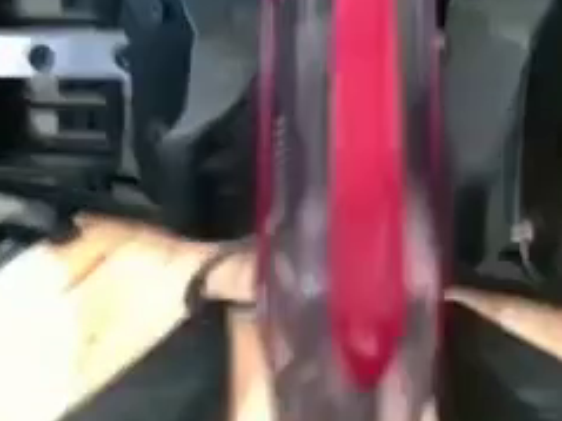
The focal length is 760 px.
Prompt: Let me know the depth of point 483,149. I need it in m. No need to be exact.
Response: approximately 0.10 m

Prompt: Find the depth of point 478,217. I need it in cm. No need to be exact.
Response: approximately 10 cm

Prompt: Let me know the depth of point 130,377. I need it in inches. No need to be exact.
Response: approximately 3 in

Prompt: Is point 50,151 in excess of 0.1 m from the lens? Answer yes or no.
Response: yes

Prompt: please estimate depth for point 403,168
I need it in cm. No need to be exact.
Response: approximately 8 cm

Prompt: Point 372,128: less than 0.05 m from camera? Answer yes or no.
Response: no

